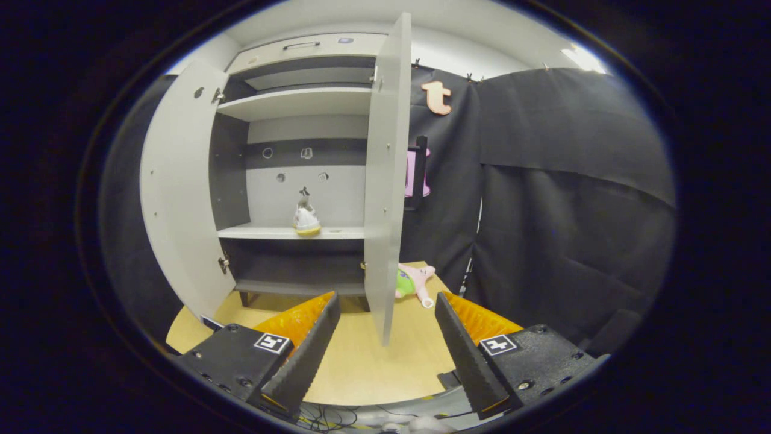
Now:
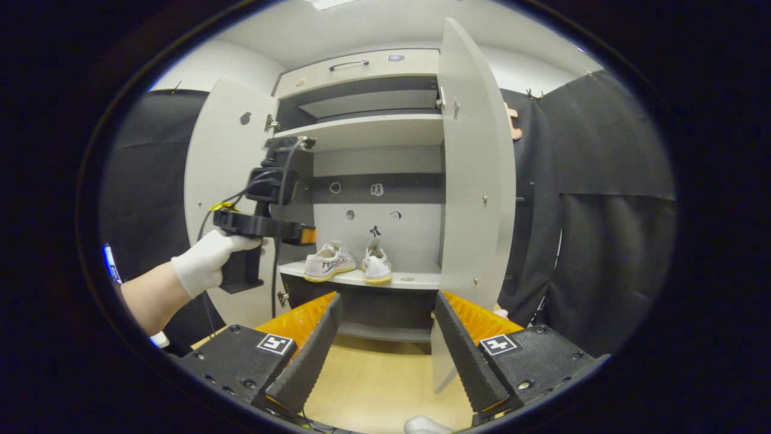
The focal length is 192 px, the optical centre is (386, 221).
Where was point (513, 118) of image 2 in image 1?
[445, 96]
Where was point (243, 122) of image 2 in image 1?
[196, 96]
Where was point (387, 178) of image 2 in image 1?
[317, 143]
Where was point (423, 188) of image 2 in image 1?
[350, 151]
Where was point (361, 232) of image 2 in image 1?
[291, 193]
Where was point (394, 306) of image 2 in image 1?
[326, 263]
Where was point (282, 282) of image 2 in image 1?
[221, 247]
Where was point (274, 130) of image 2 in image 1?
[220, 102]
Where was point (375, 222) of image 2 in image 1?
[304, 183]
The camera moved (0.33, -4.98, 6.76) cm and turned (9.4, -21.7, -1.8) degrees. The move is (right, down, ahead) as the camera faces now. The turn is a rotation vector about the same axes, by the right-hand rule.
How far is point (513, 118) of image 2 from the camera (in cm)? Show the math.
Same point in image 1: (445, 96)
Lens distortion: too large to triangulate
Depth ≈ 77.3 cm
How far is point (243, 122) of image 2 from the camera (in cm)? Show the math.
Same point in image 1: (196, 96)
Lens distortion: too large to triangulate
Depth ≈ 31.1 cm
